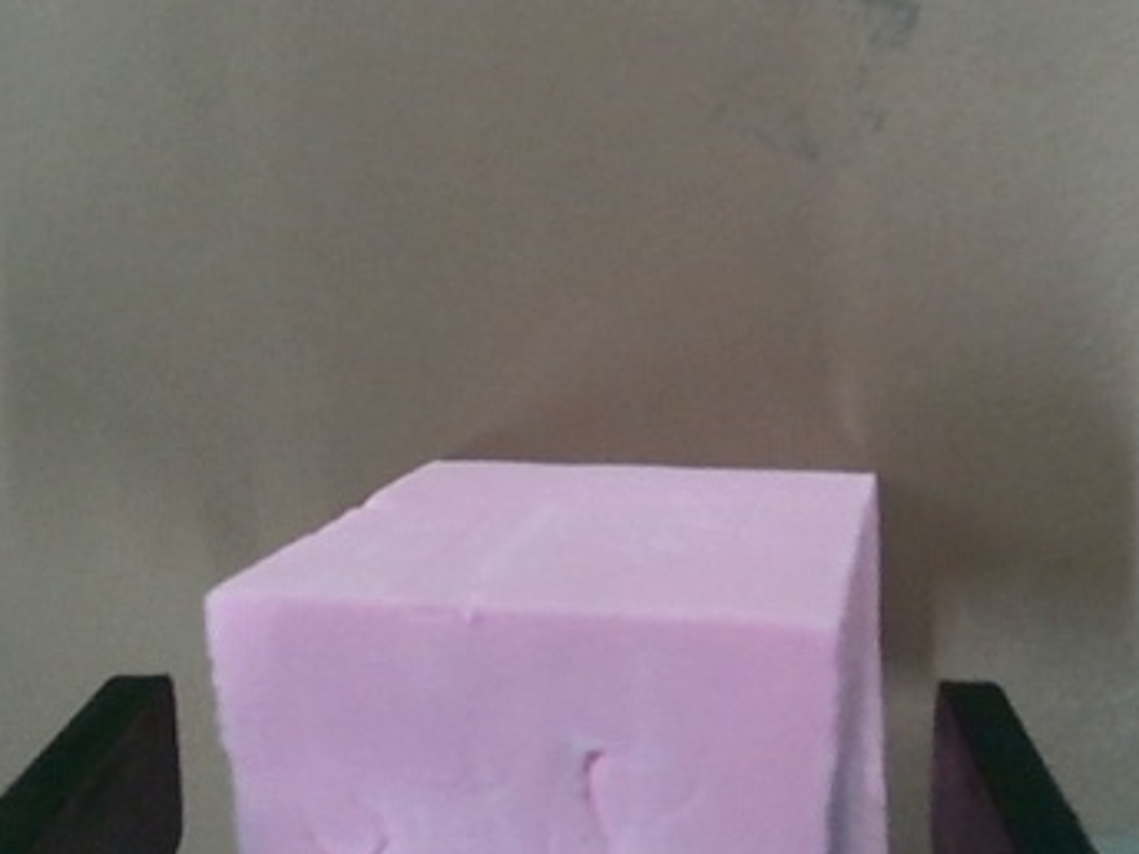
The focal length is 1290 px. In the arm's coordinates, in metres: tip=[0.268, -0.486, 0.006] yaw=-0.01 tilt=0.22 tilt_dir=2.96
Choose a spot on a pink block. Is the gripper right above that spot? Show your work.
Pink block: pixel (554, 710)
Spot straight below the gripper: (555, 753)
Gap right in the image ≈ 0.014 m
Gap up in the image ≈ 0.024 m
Image right, in the arm's axes = (cos(yaw), sin(yaw)) = (cos(-0.01), sin(-0.01)) = (1.000, -0.010)
Image up, in the arm's axes = (-sin(yaw), cos(yaw)) = (0.010, 1.000)
Move = gap right * image right + gap up * image up = 0.014 * (1.000, -0.010) + 0.024 * (0.010, 1.000) = (0.014, 0.024) m
Target = tip + move = (0.268, -0.486) + (0.014, 0.024) = (0.282, -0.462) m
Length of the move = sqrt(0.014^2 + 0.024^2) = 0.028 m
Lined up (within 0.02 m)? 0.028 >= 0.02, so no
